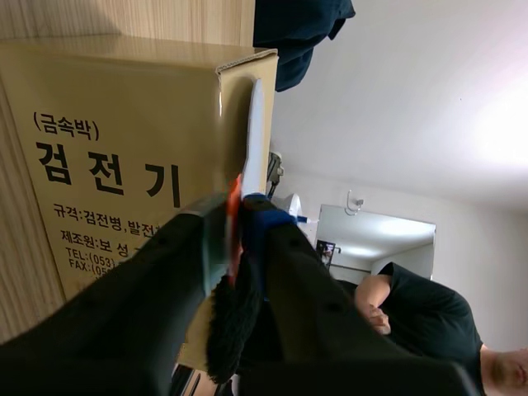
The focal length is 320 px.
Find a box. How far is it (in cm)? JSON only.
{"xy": [133, 123], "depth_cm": 13.1}
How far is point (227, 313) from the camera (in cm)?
16.9
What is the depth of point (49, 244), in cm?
18.4
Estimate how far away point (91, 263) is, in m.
0.180
